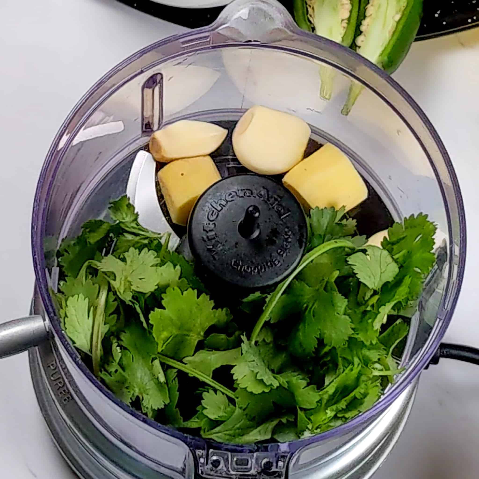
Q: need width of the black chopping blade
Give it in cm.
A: 4.3
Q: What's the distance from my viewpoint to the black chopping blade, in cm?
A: 41.1
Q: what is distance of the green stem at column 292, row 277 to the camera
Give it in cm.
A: 40.5
